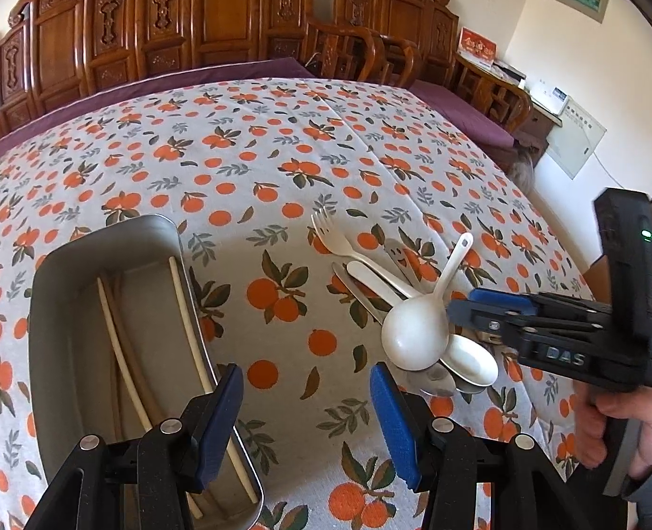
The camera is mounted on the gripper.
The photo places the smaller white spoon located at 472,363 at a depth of twenty-one centimetres.
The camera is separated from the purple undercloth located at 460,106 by one hundred two centimetres.
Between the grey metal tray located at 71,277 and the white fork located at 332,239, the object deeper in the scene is the white fork.
